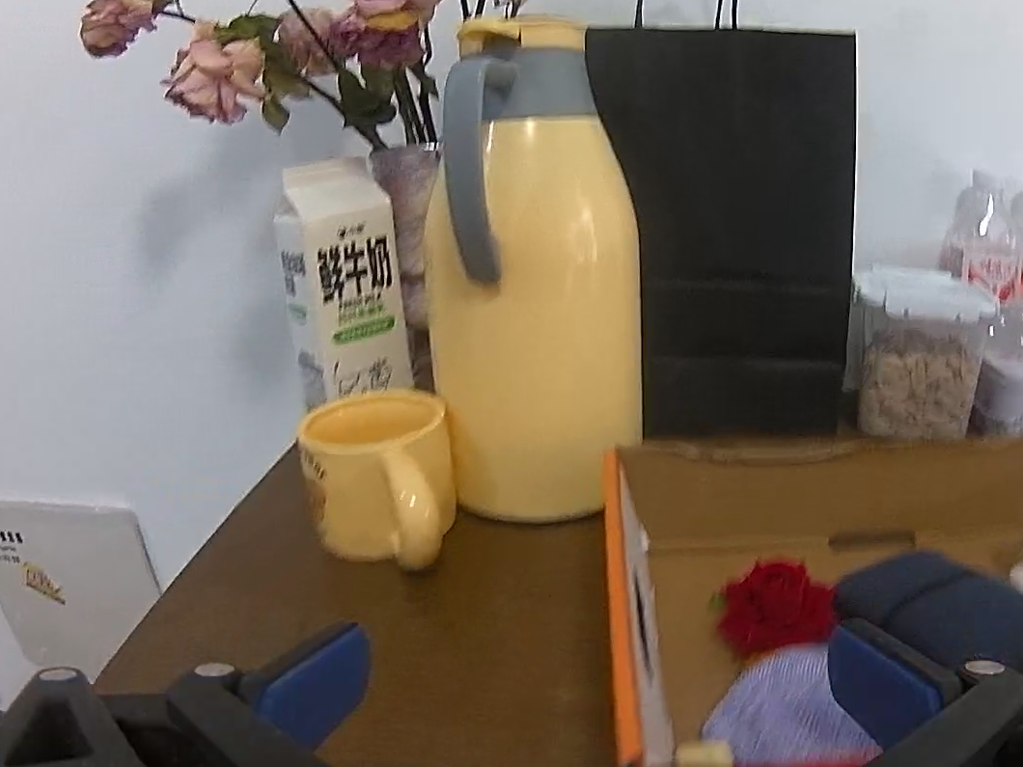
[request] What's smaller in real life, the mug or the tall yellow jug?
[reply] the mug
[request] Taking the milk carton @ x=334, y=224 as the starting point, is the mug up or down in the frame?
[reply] down
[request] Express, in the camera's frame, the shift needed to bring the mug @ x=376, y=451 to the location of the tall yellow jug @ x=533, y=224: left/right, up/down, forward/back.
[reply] right: 87 mm, up: 127 mm, back: 1 mm
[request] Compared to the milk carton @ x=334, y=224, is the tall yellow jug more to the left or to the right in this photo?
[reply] right
